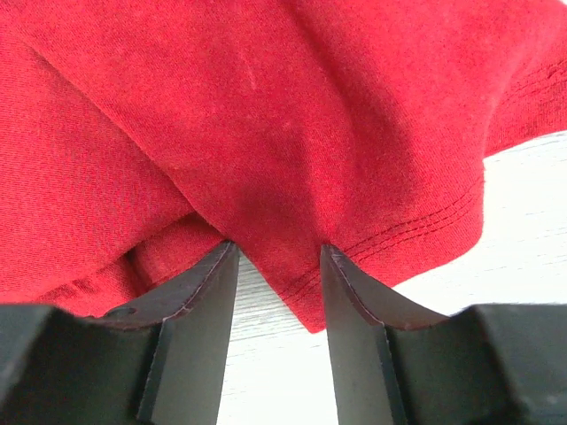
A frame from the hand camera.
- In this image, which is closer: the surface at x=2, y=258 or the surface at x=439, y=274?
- the surface at x=2, y=258
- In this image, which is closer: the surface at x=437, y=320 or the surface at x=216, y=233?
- the surface at x=437, y=320
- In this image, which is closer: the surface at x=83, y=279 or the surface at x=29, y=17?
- the surface at x=29, y=17
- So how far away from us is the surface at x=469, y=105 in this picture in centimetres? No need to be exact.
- about 11 centimeters
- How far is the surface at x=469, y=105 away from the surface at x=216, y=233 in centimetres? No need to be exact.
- about 10 centimeters
